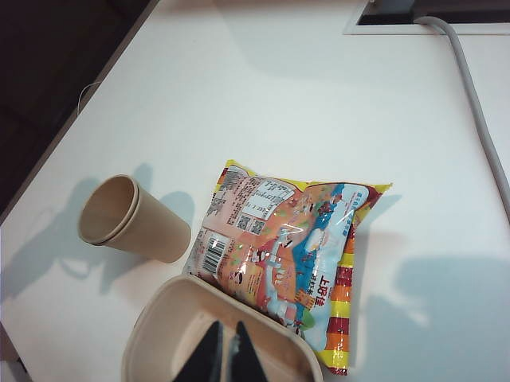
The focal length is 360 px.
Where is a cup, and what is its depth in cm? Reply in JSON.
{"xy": [119, 203], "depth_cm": 39.7}
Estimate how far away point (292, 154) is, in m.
0.40
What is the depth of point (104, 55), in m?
2.90
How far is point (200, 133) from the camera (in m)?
0.51
